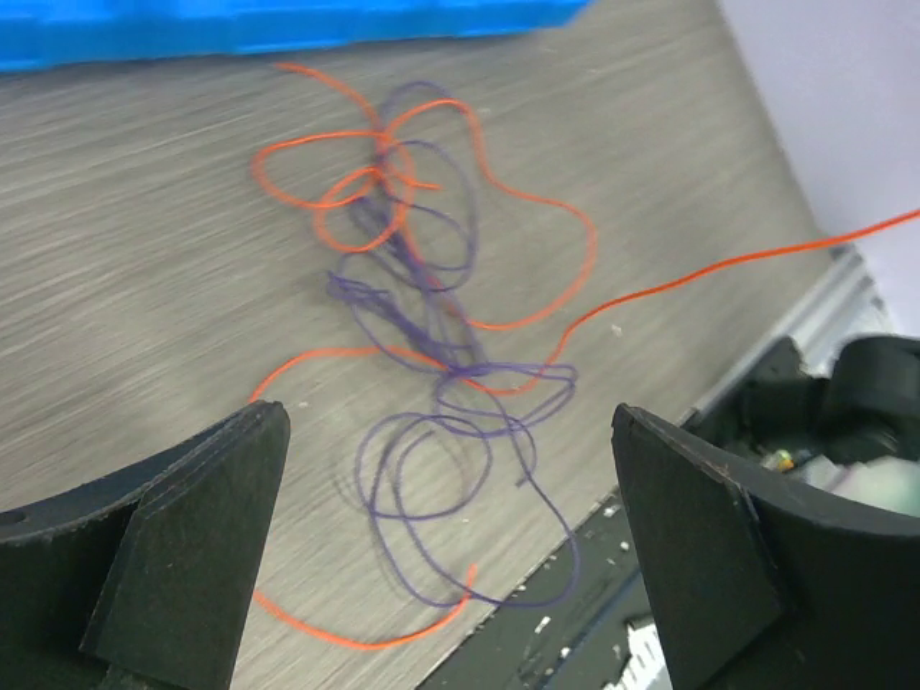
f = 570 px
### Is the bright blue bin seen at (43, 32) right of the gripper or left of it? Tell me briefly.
To reach the bright blue bin seen at (43, 32), the hand has to go left.

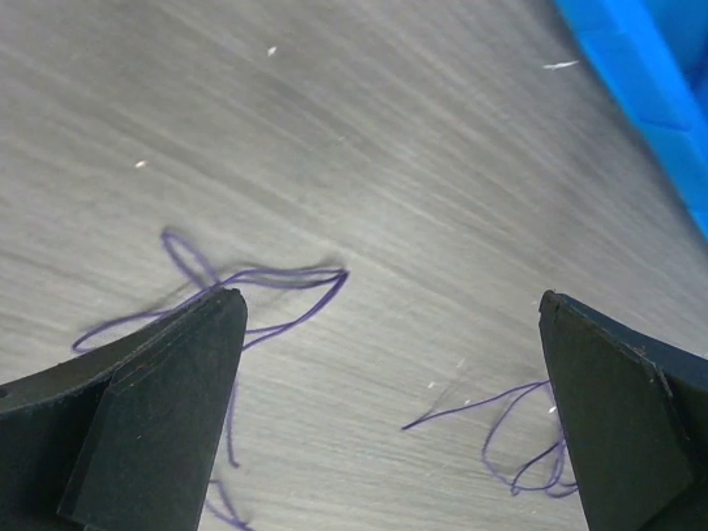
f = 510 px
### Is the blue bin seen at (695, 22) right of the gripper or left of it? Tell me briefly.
To reach the blue bin seen at (695, 22), the hand has to go right.

